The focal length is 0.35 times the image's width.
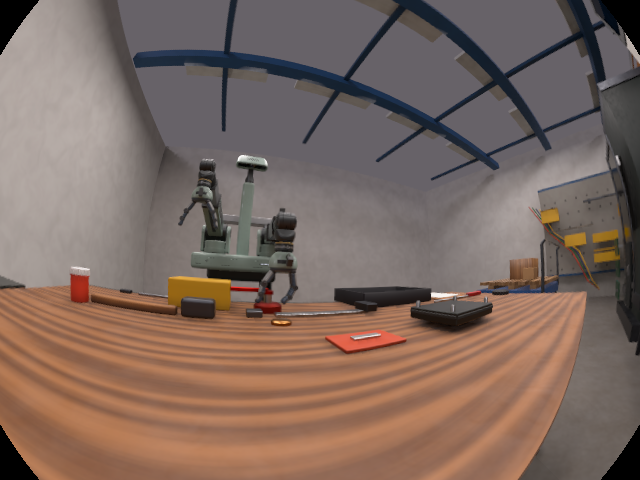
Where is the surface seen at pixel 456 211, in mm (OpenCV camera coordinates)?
(5630, -1175, 7944)

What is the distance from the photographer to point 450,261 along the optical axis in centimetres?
809.8

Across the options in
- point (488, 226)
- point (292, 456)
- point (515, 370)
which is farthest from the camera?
point (488, 226)

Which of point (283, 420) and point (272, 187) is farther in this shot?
point (272, 187)

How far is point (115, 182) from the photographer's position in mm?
3214

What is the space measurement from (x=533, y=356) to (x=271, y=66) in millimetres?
4488

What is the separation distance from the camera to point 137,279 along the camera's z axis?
15.488 ft

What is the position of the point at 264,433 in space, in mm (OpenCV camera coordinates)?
(-43, 150, 123)

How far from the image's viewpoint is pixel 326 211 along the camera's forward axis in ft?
24.912

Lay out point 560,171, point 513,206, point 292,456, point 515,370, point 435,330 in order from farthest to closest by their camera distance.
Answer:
point 513,206
point 560,171
point 435,330
point 515,370
point 292,456

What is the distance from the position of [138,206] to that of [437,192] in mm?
11207

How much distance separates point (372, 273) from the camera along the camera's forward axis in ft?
26.125

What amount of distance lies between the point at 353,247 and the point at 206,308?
7.470 meters

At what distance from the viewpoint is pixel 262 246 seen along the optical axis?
4.239ft

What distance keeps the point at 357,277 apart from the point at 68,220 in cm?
804.2

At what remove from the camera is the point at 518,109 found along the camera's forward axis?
2.959m

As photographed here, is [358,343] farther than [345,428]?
Yes

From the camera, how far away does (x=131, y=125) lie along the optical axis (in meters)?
3.279

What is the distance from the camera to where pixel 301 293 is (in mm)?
6909

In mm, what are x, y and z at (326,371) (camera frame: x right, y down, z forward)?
(8, 171, 255)

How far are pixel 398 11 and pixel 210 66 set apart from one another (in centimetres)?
327.4

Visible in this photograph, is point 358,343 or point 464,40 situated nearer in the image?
point 358,343

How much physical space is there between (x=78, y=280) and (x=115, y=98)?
475.8 centimetres
